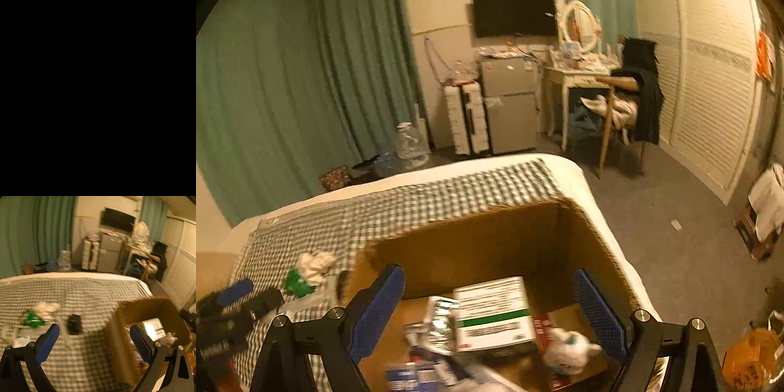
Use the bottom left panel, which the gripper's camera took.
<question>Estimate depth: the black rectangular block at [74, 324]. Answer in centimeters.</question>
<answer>The black rectangular block at [74, 324] sits about 29.7 centimeters away.</answer>
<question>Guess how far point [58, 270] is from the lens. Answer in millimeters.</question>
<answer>About 1486 millimeters.</answer>
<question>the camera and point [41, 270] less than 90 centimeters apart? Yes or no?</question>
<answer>no</answer>
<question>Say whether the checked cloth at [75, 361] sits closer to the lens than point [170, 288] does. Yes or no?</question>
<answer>yes</answer>
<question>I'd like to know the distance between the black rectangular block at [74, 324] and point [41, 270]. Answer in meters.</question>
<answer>About 1.707 meters apart.</answer>
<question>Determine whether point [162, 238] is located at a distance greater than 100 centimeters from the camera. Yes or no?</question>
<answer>yes</answer>
